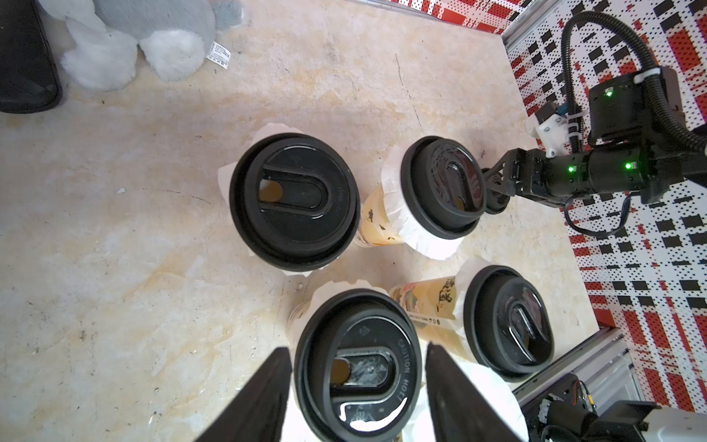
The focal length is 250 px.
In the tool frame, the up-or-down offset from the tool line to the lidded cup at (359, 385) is 6.3 cm down.
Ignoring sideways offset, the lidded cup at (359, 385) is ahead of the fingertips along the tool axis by 2.8 cm.
